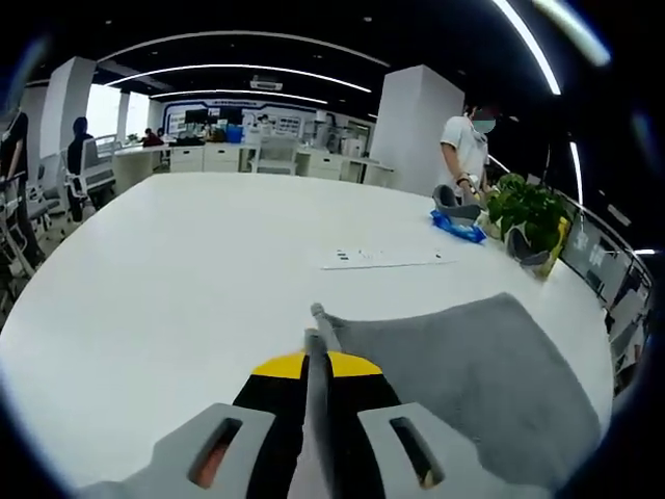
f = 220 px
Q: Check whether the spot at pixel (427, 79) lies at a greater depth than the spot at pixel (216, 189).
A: yes
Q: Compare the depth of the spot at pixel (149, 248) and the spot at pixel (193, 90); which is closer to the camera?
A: the spot at pixel (149, 248)
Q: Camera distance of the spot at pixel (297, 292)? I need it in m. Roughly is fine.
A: 0.23 metres
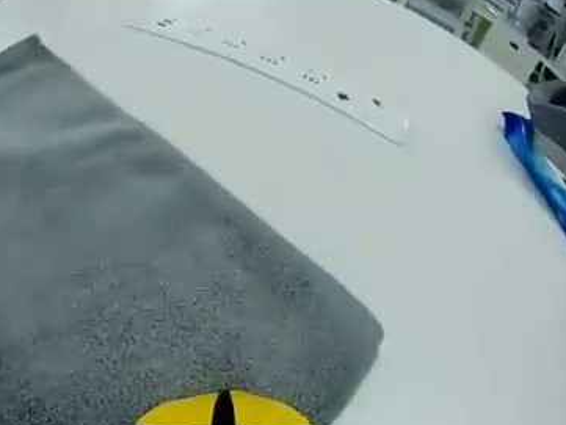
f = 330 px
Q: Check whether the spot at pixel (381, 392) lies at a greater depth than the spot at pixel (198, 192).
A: no
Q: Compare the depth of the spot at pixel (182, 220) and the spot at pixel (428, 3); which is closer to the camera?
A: the spot at pixel (182, 220)
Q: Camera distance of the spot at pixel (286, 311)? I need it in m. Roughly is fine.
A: 0.13 metres
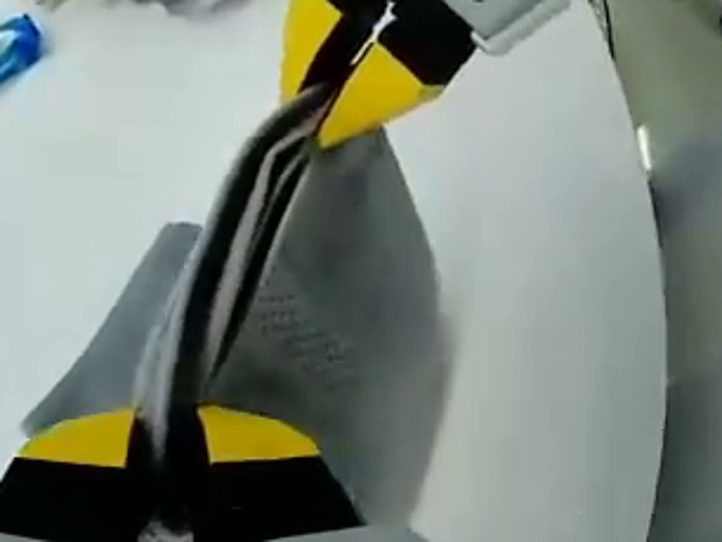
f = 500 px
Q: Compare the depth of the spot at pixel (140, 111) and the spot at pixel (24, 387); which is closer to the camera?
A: the spot at pixel (24, 387)
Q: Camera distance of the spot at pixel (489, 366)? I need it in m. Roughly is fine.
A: 0.29 metres
